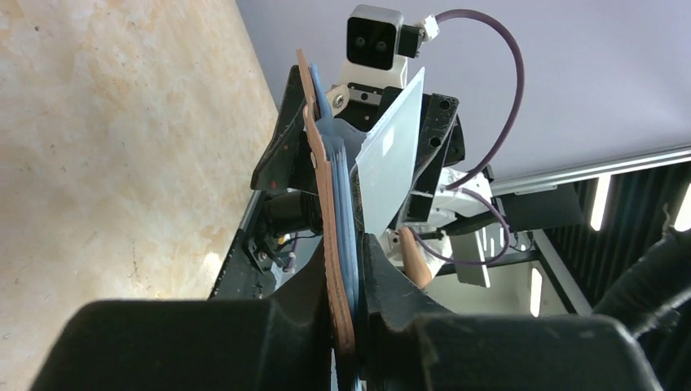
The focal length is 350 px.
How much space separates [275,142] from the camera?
0.816 feet

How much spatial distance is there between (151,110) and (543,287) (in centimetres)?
498.1

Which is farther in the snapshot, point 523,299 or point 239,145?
point 523,299

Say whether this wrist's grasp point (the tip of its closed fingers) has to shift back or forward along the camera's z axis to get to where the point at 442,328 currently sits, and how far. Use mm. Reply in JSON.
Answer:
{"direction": "back", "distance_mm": 109}

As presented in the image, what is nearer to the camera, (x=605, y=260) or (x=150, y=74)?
(x=150, y=74)

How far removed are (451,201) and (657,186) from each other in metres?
3.166

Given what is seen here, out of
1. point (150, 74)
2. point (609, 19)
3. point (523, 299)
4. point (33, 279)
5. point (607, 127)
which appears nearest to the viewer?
point (33, 279)

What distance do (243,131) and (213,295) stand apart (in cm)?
25.4

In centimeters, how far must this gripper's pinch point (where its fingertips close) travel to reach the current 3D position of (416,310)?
7.4

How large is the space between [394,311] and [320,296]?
0.064 feet

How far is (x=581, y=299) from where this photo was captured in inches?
158.46

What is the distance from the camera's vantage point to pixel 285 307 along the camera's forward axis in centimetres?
7.6

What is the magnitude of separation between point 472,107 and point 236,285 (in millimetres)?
594

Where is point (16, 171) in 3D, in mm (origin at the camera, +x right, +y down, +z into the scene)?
(-196, -14, 204)

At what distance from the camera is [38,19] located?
0.775ft

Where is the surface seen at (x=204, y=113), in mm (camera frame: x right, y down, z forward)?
(-178, -99, 425)

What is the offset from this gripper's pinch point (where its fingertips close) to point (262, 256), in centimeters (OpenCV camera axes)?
(-12.1, 6.4, 33.2)

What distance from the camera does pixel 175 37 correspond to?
0.392 meters

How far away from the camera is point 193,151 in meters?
0.386

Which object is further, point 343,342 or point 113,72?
point 113,72

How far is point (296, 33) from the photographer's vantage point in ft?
2.192

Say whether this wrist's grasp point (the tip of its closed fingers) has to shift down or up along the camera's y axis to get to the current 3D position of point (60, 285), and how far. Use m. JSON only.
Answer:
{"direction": "down", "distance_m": 0.037}

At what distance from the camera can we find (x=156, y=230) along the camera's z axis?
12.08 inches

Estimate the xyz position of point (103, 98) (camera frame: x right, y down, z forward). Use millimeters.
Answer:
(-197, -77, 276)

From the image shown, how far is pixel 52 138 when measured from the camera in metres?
0.229

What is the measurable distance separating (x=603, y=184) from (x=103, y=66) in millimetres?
4041

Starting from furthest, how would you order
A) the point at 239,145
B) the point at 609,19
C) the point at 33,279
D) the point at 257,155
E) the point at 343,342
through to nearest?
the point at 609,19 → the point at 257,155 → the point at 239,145 → the point at 33,279 → the point at 343,342
